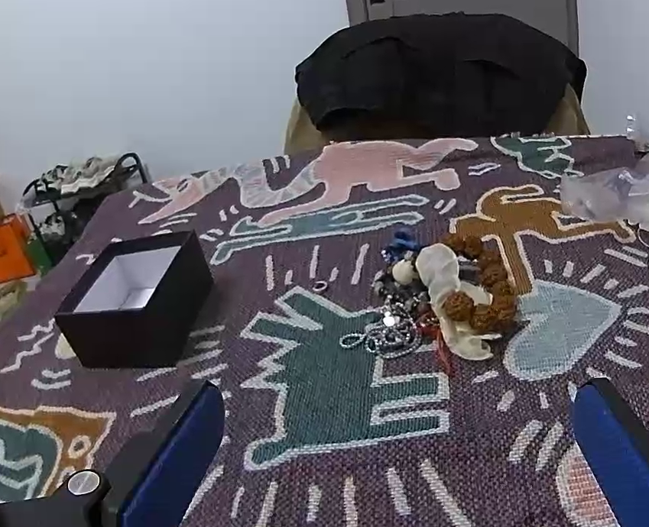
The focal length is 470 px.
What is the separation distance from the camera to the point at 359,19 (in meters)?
1.598

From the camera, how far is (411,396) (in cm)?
28.8

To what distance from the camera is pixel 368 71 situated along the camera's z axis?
29.19 inches

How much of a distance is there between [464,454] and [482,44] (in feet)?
2.244

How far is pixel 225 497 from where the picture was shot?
252mm

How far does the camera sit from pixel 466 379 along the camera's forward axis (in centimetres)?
28.9

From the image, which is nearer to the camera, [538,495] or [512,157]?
[538,495]

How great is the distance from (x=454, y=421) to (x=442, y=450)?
0.072ft

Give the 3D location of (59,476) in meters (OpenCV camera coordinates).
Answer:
(-0.200, 0.153, 0.281)

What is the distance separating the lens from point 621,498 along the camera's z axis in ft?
0.239

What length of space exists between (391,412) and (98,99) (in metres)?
2.080

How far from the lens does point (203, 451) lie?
102 mm

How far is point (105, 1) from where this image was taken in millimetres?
1615

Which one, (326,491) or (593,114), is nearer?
(326,491)

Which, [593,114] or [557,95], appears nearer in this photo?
[557,95]

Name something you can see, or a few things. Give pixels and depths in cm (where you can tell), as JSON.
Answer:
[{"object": "black box", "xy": [136, 300]}, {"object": "black jacket", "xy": [436, 75], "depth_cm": 73.3}]

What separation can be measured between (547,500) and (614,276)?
21.1 cm

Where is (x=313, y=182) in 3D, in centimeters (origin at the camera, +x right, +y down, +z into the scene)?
(-1.6, -10.3, 59.7)
